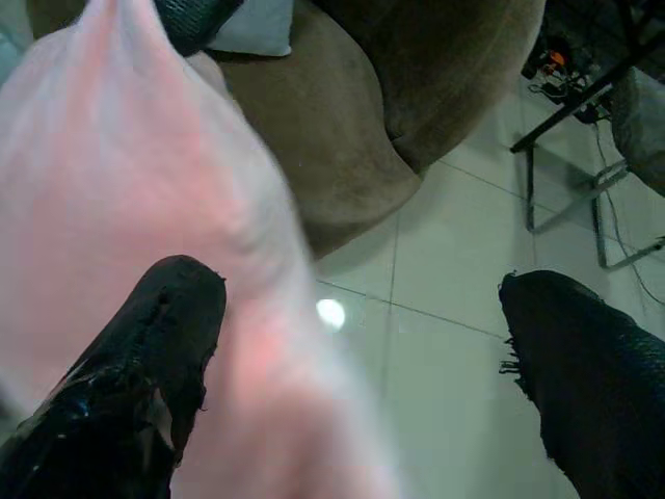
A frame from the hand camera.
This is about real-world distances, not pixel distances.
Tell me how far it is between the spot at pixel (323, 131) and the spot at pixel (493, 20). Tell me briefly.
approx 32.3 centimetres
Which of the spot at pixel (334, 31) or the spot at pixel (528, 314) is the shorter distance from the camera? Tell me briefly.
Pretty sure it's the spot at pixel (528, 314).
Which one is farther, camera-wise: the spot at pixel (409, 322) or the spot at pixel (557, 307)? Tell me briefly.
The spot at pixel (409, 322) is the farther one.
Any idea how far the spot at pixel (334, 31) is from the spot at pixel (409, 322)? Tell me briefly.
It's about 71.0 centimetres.
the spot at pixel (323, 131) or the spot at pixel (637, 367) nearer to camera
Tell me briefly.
The spot at pixel (637, 367) is closer to the camera.
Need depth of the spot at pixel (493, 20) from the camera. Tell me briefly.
The camera is 67.2 centimetres from the spot at pixel (493, 20).
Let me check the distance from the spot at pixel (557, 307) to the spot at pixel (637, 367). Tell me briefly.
The distance is about 2.1 centimetres.
